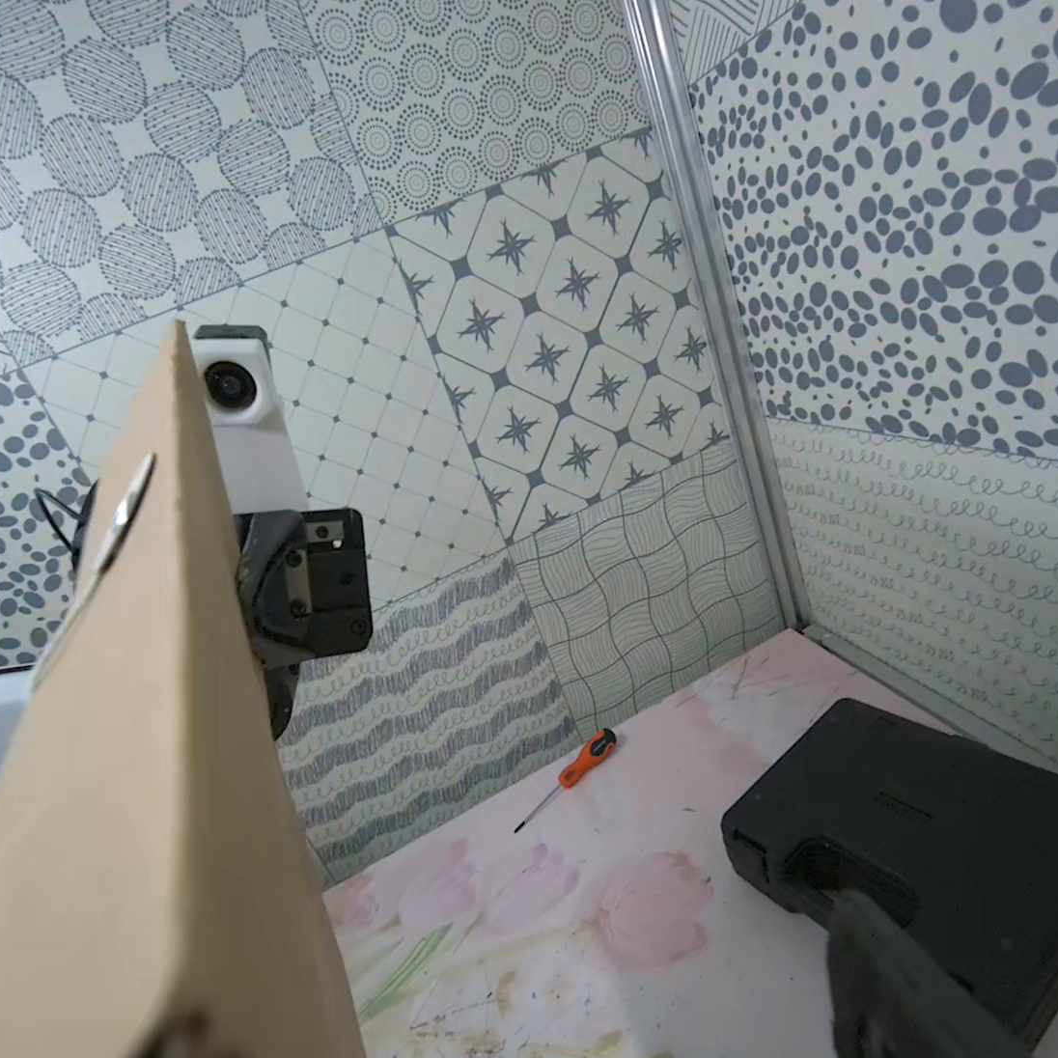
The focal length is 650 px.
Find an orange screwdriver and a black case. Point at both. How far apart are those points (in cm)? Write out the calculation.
Orange screwdriver: pixel (602, 741), depth ~ 77.7 cm
Black case: pixel (988, 850), depth ~ 45.2 cm
Difference in the image plane ~ 24.4 cm
Depth difference = 77.7 - 45.2 = 32.5 cm
Total distance = sqrt(difference in the image plane**2 + depth difference**2) = sqrt(24.4**2 + 32.5**2) = 40.6 cm
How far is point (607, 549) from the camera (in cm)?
80.9
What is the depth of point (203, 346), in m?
0.278
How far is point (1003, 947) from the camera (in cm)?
39.8
